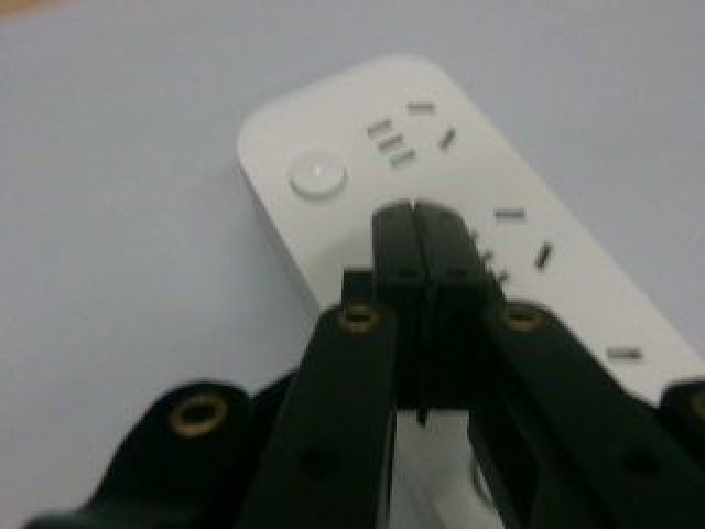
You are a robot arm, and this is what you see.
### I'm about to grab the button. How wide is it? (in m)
0.015

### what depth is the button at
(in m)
0.127

